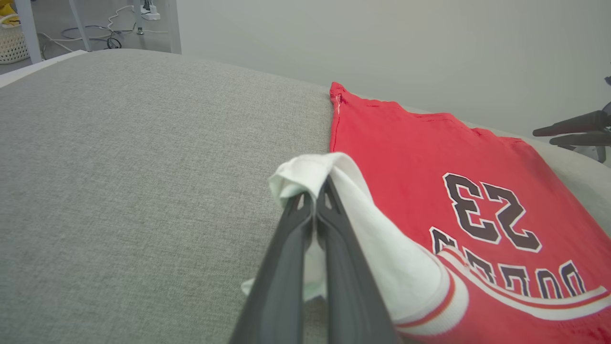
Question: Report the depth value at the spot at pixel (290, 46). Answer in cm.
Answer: 57.5

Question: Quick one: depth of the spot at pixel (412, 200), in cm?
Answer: 21.6

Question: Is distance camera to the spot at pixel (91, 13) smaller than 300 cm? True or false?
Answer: true

